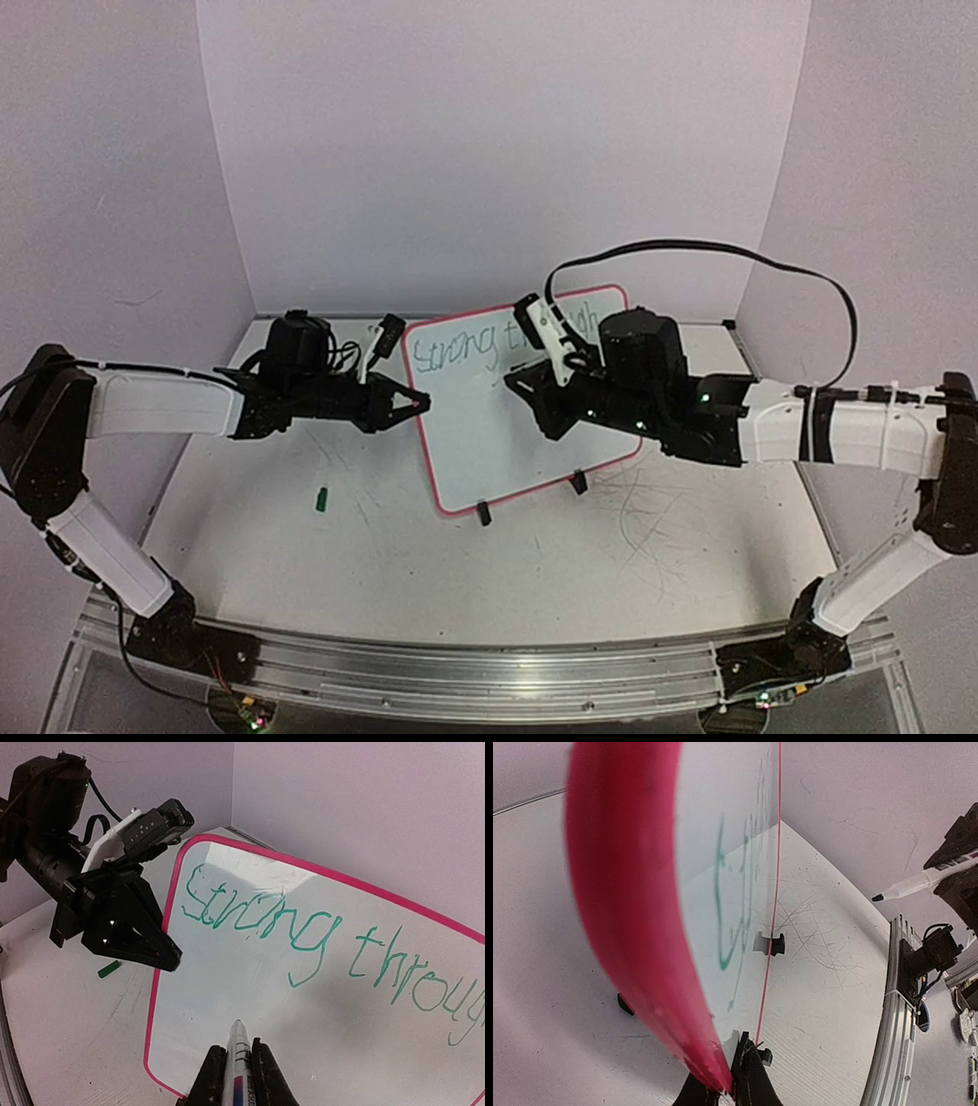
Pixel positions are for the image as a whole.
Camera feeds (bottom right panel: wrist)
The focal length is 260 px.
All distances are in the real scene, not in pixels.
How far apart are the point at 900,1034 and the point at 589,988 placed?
1.668ft

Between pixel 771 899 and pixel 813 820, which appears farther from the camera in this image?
pixel 813 820

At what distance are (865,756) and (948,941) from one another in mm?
467

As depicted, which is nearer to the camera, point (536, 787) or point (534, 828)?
point (534, 828)

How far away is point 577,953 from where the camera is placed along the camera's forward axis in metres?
0.246

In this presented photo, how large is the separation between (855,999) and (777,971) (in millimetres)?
167

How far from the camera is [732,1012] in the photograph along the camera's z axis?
0.290m

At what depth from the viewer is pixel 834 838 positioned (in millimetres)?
637

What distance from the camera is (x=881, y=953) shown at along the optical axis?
52.2 cm

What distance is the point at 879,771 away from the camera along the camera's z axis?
1.595ft

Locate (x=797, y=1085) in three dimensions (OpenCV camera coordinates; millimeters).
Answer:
(83, 203, 262)

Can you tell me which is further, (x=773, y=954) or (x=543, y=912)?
(x=773, y=954)

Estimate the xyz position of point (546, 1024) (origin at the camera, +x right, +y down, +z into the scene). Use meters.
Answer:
(-0.174, 0.101, 0.191)

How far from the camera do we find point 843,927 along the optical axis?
0.500m

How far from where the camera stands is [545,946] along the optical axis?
0.231m

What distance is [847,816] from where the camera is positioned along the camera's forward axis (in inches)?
23.23

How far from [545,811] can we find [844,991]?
58.8cm
